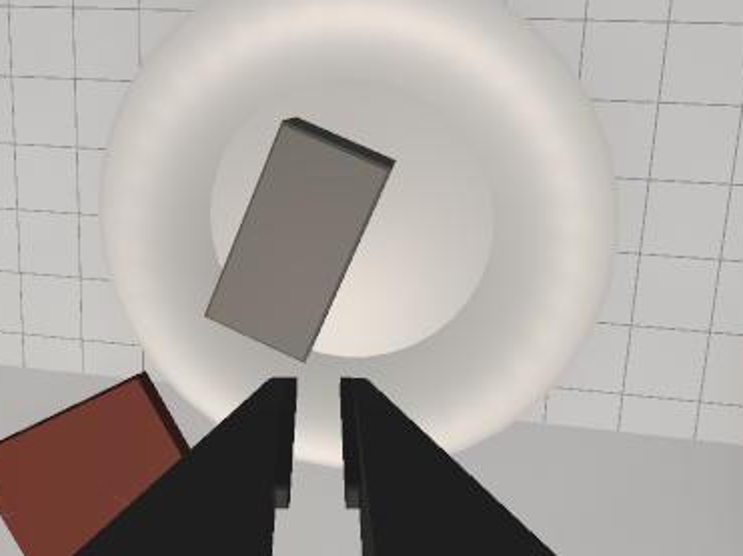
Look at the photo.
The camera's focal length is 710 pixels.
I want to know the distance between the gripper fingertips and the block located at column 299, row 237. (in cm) 10.4 cm.
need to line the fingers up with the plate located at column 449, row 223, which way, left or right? Right.
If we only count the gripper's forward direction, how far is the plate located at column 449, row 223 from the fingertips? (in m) 0.123 m.
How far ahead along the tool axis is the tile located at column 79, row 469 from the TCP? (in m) 0.135 m.
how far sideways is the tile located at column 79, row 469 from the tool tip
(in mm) 100 mm to the left.
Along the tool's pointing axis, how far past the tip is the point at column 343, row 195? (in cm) 10.3 cm.
